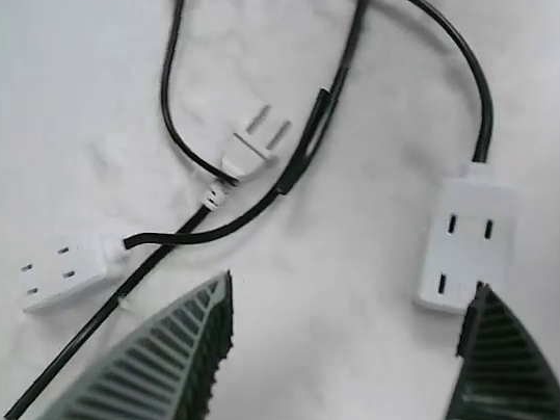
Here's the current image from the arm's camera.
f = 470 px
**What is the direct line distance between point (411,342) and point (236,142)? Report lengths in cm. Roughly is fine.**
About 11 centimetres.

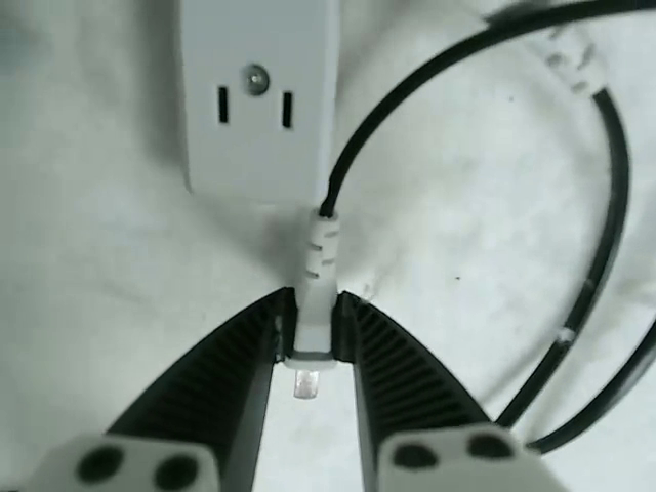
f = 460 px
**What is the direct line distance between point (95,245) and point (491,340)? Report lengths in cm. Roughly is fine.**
About 11 centimetres.

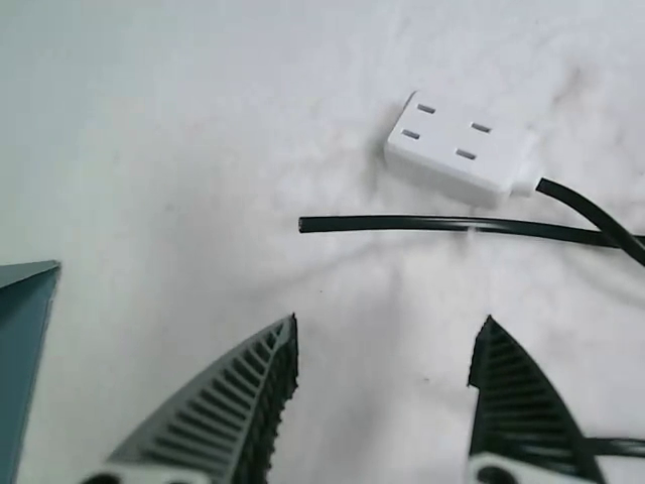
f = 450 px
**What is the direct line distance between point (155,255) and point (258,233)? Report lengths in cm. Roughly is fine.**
About 5 centimetres.

